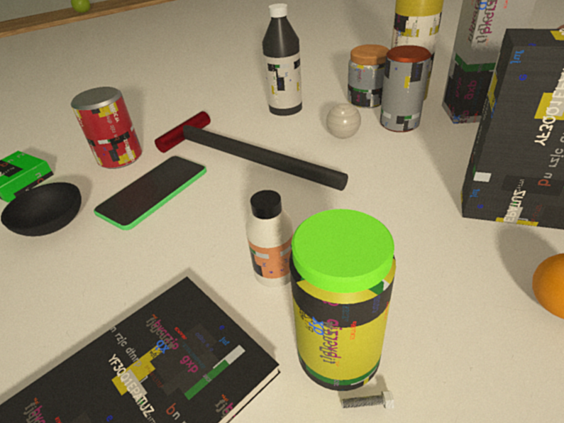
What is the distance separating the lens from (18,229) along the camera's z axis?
483 mm

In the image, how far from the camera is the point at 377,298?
255 mm

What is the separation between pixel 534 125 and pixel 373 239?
0.824 feet

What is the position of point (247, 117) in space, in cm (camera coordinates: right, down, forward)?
(-6.4, -17.6, 73.3)

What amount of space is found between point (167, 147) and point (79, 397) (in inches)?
16.16

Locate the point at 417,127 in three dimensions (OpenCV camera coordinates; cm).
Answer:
(22.8, -14.2, 65.9)

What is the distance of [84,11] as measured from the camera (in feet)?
4.612

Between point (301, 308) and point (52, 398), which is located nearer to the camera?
point (301, 308)

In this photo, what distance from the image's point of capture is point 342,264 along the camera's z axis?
0.249 metres

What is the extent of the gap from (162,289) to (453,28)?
1.008m

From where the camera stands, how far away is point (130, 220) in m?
0.518

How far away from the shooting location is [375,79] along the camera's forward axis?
682 mm

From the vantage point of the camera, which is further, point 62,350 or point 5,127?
point 5,127

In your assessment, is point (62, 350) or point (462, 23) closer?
point (62, 350)

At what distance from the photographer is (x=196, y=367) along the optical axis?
34.6 cm

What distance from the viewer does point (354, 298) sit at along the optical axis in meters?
0.250

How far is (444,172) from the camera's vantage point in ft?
1.830

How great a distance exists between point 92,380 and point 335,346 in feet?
0.722

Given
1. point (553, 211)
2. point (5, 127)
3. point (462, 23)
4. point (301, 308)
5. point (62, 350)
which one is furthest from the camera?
point (5, 127)

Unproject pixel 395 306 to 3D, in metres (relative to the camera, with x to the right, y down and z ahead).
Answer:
(0.115, 0.096, 0.396)

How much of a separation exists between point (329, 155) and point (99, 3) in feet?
4.608

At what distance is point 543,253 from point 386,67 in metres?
0.344

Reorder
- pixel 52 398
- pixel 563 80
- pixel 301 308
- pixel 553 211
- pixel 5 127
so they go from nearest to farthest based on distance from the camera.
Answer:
pixel 301 308 < pixel 52 398 < pixel 563 80 < pixel 553 211 < pixel 5 127
